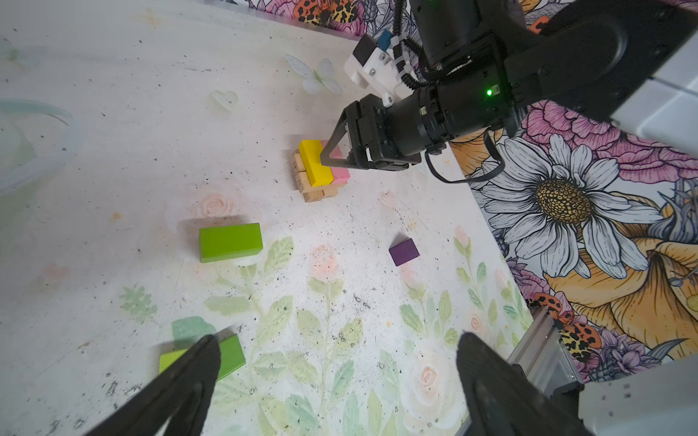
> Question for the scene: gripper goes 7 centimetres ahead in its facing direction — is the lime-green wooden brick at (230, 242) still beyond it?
yes
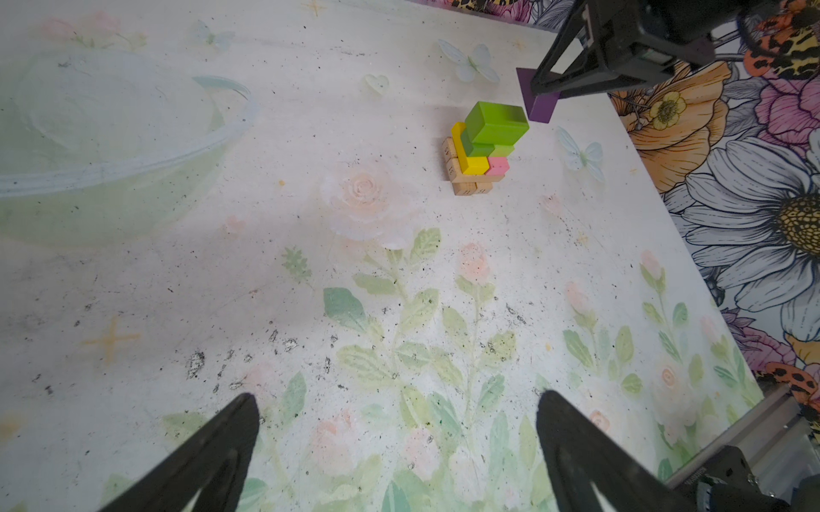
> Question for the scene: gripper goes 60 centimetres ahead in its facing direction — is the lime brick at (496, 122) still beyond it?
no
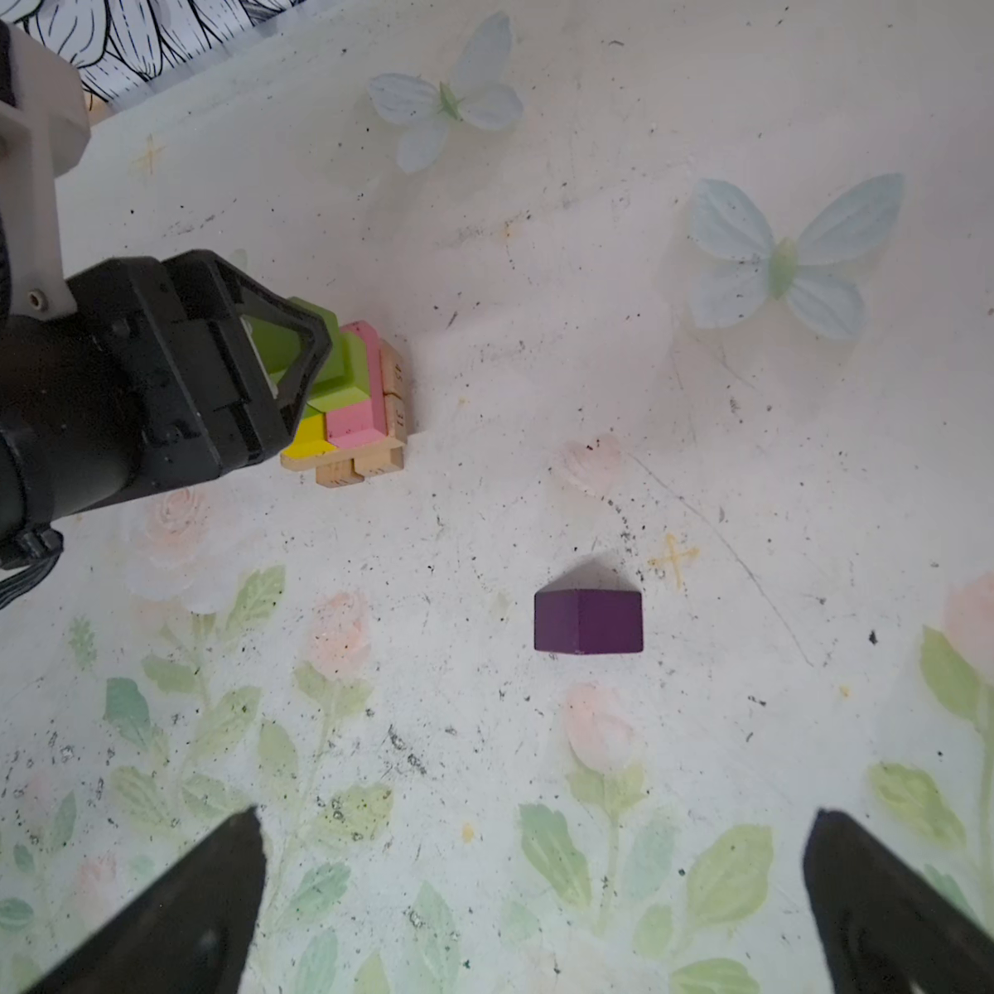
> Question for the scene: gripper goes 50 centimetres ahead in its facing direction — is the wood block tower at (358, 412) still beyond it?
no
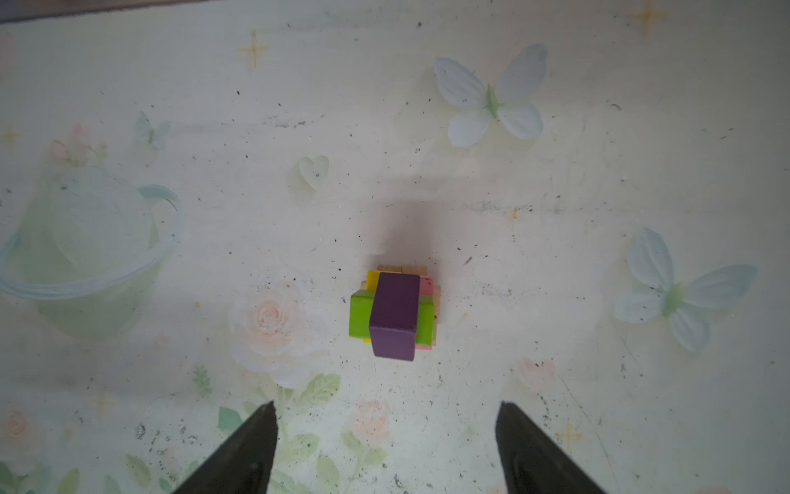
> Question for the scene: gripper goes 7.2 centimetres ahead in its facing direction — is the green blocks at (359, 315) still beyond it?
yes
